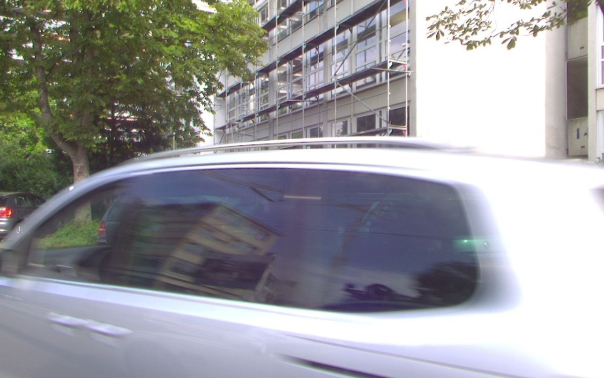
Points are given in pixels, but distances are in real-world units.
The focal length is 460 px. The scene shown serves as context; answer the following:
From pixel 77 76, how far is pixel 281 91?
12177 millimetres

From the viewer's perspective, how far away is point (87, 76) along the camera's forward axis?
12.8 metres

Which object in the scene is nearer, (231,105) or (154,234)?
(154,234)

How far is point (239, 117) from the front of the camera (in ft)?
92.8

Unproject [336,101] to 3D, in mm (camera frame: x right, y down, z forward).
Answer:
(1391, -3398, 18609)

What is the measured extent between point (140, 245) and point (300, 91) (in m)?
18.5

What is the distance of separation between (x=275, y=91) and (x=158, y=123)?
6.60 meters

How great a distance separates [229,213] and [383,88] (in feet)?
48.4

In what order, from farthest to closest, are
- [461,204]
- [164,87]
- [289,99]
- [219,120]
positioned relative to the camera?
[219,120], [289,99], [164,87], [461,204]

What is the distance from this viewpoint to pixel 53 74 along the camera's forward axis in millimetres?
15502

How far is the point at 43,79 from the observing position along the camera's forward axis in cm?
1309

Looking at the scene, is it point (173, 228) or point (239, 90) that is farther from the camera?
point (239, 90)

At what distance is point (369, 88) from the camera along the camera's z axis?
1662 centimetres

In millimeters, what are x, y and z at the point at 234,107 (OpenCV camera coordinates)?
(-4453, -5182, 30721)

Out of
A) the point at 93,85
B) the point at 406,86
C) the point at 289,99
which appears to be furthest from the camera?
the point at 289,99

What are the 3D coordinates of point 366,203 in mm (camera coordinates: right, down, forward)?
(213, 47, 1507)

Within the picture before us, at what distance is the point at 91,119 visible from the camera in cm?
1333

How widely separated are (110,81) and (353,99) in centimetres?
835

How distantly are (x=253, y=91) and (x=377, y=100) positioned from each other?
13.2m

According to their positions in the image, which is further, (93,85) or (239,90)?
(239,90)

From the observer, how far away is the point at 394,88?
50.1ft

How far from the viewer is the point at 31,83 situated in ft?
52.3

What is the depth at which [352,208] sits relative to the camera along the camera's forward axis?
1561 mm
